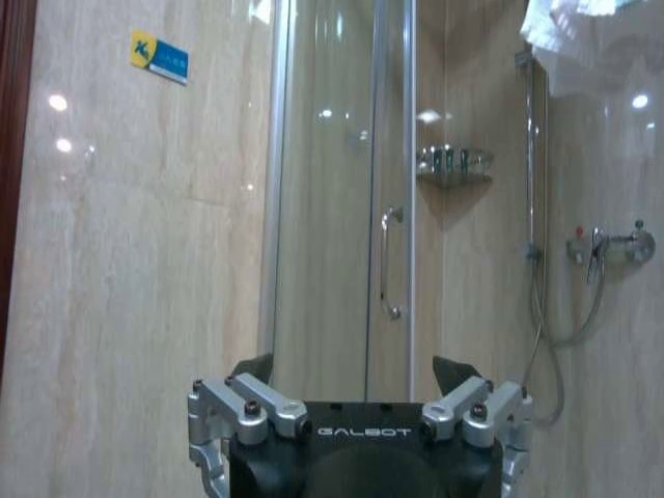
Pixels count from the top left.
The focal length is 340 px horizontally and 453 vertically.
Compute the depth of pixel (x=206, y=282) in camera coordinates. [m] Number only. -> 0.797
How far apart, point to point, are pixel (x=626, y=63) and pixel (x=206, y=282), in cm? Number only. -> 81.7
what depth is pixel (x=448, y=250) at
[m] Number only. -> 1.414
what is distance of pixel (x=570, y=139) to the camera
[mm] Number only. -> 1132
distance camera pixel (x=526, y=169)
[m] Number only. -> 1.213
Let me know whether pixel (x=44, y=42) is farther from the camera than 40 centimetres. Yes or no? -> Yes.
